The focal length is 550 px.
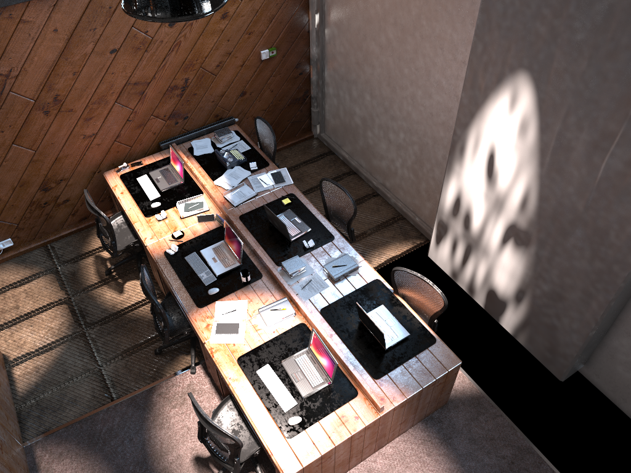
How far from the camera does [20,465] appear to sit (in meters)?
4.54

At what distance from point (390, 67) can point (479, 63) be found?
1.68m

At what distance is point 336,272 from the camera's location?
520 centimetres

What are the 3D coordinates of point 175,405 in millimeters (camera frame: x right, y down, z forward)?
(-1310, 1588, 5129)

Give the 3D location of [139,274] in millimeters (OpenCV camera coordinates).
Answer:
(-1972, 432, 6125)

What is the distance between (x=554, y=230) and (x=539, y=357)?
4.87 feet

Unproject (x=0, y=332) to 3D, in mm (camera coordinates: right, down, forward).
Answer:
(-3299, 1009, 5720)

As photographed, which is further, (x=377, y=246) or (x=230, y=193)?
(x=377, y=246)

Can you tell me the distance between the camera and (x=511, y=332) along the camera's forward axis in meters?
5.47

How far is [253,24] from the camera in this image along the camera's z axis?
250 inches

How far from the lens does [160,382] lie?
5288mm

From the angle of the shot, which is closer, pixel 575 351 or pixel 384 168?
pixel 575 351

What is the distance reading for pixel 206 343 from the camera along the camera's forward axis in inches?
186

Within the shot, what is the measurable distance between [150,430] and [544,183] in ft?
13.2

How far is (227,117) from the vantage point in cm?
696

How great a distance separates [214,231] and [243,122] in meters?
2.08

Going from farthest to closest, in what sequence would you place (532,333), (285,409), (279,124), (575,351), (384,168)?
(279,124)
(384,168)
(532,333)
(575,351)
(285,409)

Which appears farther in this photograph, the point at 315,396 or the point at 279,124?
the point at 279,124

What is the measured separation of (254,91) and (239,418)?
4.13 m

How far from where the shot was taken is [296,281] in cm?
520

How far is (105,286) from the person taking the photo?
6124mm

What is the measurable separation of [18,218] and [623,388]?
21.3 ft

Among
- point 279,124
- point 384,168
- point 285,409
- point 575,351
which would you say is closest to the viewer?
point 285,409
